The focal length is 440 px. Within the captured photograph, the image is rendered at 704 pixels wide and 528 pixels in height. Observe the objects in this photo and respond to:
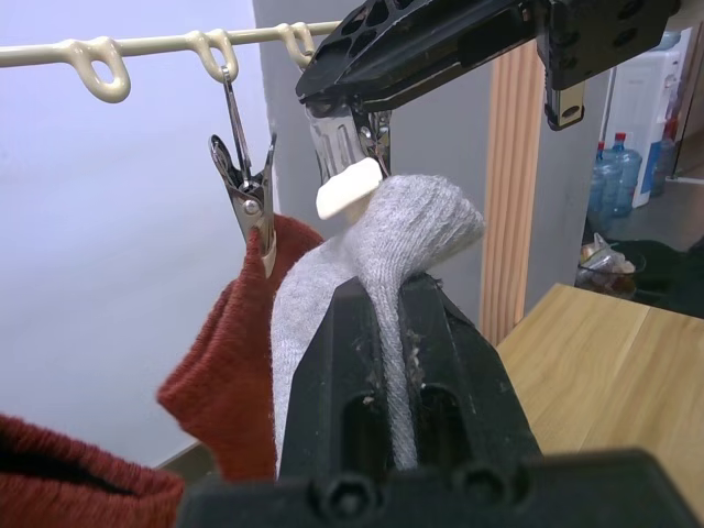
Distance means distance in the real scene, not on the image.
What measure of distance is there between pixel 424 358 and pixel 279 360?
0.06m

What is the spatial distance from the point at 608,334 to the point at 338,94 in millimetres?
406

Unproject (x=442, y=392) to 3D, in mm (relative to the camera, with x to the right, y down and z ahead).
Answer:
(14, 19, 64)

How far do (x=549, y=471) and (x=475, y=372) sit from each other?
0.074 feet

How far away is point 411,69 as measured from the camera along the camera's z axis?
12.8cm

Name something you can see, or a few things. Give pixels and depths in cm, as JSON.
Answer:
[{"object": "clip", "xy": [381, 134], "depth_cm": 14.1}]

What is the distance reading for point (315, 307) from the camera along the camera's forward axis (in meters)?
0.12

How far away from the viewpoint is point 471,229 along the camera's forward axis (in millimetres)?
101

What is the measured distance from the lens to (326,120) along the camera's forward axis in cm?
14.0

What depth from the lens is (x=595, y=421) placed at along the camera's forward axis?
325 millimetres

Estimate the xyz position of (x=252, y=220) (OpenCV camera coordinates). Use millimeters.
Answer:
(-41, -17, 181)

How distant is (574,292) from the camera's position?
0.50 m

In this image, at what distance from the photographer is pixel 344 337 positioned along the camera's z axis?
0.07 meters

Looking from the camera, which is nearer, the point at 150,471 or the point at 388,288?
the point at 388,288

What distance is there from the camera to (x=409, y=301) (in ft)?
0.27

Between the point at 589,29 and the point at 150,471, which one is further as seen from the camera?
the point at 150,471

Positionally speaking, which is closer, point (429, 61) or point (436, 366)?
point (436, 366)

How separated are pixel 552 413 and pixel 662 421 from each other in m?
0.08
